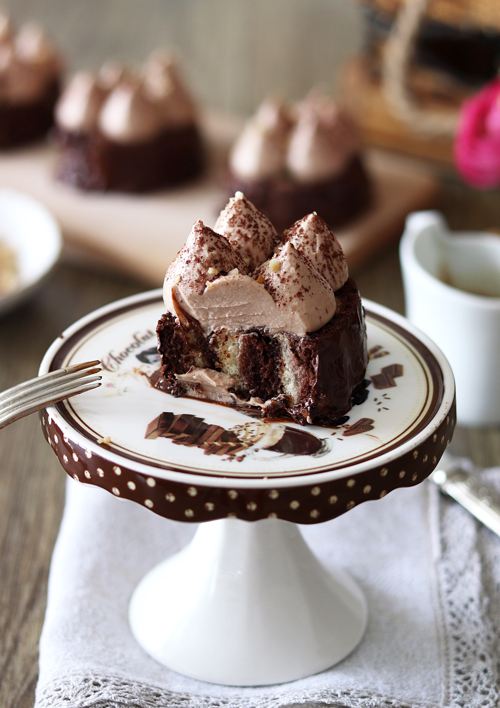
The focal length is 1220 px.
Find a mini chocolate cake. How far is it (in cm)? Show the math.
Position in the image: (263, 319)
Endpoints: (187, 242), (350, 408)
Size in the image = √((350 − 187)² + (408 − 242)²) = 233 px
Real size ≈ 7.6 cm
Depth = focal length × real size ÷ size in the image = 1220 × 7.6 ÷ 233 = 39.8 cm
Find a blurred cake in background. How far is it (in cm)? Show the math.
Position in the image: (128, 128)
Endpoints: (57, 136), (197, 121)
Size in the image = √((197 − 57)² + (136 − 121)²) = 141 px
Real size ≈ 8.3 cm
Depth = focal length × real size ÷ size in the image = 1220 × 8.3 ÷ 141 = 71.8 cm
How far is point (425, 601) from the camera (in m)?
0.47
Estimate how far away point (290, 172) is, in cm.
66.5
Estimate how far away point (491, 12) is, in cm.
69.7
